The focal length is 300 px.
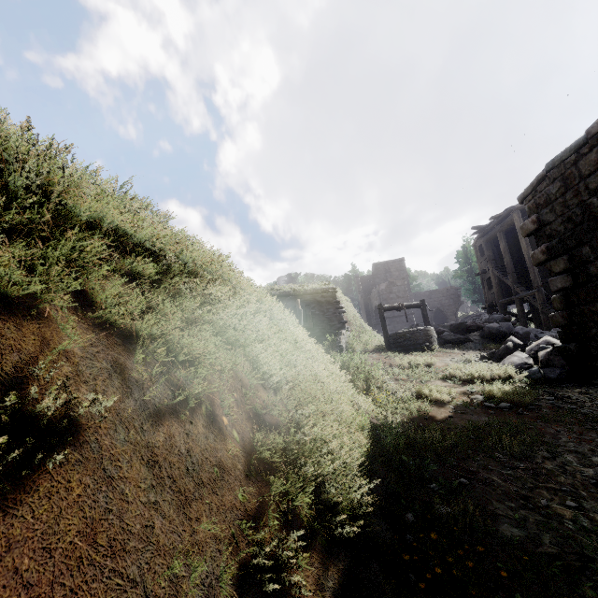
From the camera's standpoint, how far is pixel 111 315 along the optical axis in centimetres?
166

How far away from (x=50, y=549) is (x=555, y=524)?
3.75m

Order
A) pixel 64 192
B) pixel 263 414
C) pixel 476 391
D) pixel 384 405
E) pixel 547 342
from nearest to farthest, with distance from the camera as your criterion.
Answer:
pixel 64 192 → pixel 263 414 → pixel 384 405 → pixel 476 391 → pixel 547 342

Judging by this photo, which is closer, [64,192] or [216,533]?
[216,533]

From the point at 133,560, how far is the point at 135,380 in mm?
757

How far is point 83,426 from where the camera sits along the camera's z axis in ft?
4.21

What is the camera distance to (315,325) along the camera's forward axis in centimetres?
1466

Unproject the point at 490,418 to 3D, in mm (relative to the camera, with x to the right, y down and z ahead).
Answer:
(3100, 1933, 4852)

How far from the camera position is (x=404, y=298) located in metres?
29.8

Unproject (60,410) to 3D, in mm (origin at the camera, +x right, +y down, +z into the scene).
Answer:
(-995, 465, 1246)

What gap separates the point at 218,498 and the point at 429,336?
36.7 ft

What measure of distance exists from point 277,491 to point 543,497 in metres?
3.00

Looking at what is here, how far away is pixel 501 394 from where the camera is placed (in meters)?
5.80

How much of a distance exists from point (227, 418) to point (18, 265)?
1.40 meters

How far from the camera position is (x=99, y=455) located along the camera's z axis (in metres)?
1.28

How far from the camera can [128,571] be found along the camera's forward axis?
3.78 feet

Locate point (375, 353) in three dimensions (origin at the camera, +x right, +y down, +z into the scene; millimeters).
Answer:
(2806, 2014, 11016)

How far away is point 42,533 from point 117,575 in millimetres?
316

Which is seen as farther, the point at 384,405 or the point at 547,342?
the point at 547,342

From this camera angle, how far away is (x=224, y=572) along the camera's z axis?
1459 millimetres

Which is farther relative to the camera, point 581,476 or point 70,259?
point 581,476

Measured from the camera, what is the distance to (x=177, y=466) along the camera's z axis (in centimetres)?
154

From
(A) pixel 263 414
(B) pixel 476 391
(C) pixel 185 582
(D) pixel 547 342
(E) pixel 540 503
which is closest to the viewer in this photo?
(C) pixel 185 582
